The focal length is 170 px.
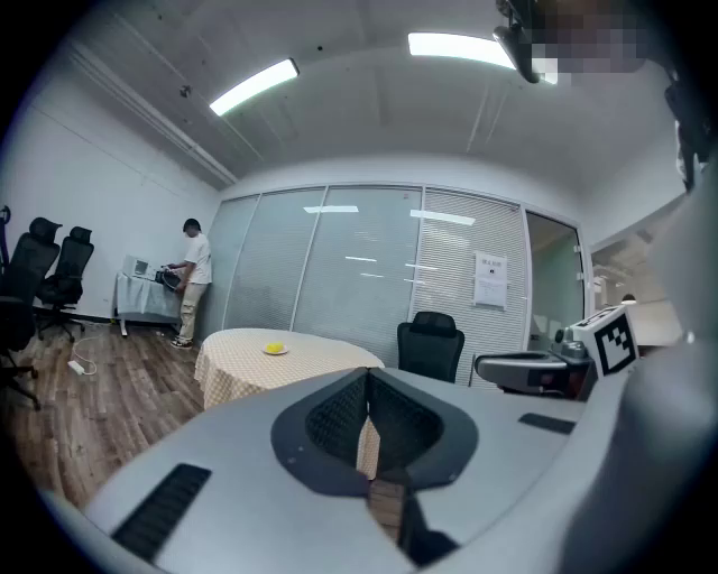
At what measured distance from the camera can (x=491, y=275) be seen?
1.303 m

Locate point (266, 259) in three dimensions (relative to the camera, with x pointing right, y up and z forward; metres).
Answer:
(-1.095, 0.310, 1.791)

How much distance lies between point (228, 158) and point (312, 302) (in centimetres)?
313.2

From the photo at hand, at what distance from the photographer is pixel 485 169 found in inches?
58.47

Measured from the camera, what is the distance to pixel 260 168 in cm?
216.5

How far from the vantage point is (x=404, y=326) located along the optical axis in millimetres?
1275

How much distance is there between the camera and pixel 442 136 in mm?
1662

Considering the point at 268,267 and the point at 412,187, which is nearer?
the point at 412,187

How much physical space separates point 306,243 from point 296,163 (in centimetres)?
138.3

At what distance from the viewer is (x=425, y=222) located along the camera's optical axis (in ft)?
4.958

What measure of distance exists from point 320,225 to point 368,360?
1.424 metres

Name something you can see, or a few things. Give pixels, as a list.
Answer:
- person (192, 279)

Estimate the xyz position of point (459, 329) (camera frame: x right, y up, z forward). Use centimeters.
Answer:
(82.5, -36.1, 129.3)

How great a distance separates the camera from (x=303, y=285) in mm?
1643

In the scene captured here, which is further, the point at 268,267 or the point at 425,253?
the point at 268,267

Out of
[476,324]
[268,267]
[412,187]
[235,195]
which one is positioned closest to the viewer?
[476,324]

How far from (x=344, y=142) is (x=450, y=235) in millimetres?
1903

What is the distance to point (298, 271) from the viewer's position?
1675mm
